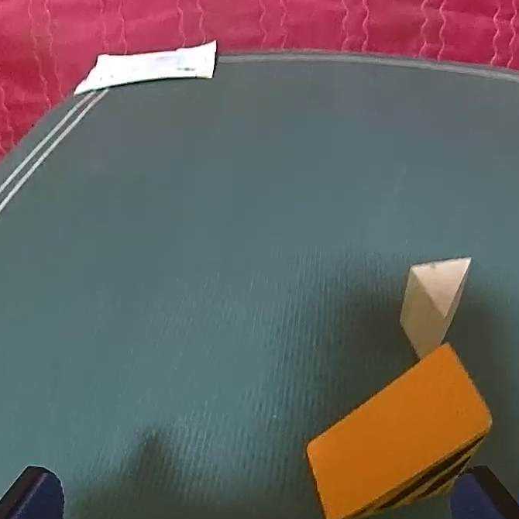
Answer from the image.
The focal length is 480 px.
The horizontal direction the cream prism must move in the image to reach the white paper at column 148, row 67 is left.
Pushing the white paper at column 148, row 67 to the orange block at column 401, row 446 moves it, in depth from the camera, closer
Going from the cream prism at column 435, row 297 to the orange block at column 401, row 446 in camera left/right, up/down and forward/back terms: 2.2 cm to the left, 4.3 cm down and 3.3 cm back.
The vertical direction in the picture that takes the white paper at column 148, row 67 to the orange block at column 401, row 446 is down.
